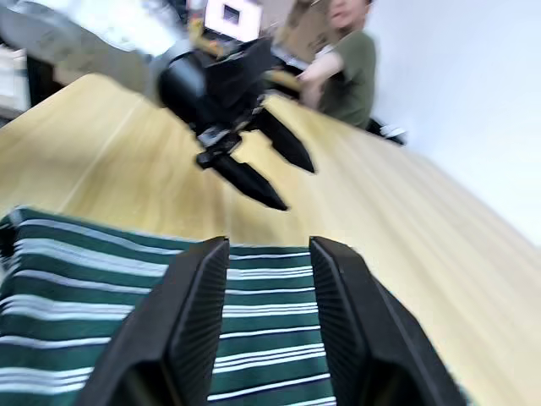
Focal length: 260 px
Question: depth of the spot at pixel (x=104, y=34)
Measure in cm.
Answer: Around 18.8 centimetres.

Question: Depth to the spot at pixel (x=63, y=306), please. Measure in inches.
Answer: Around 6.0 inches.

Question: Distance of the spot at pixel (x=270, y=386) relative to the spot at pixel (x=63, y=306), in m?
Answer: Around 0.136 metres.

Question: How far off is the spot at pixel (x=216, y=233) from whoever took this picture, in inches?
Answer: Around 10.3 inches.

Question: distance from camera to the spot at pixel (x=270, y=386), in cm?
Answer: Around 16.8 centimetres.

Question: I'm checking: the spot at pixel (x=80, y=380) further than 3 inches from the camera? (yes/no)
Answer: Yes.

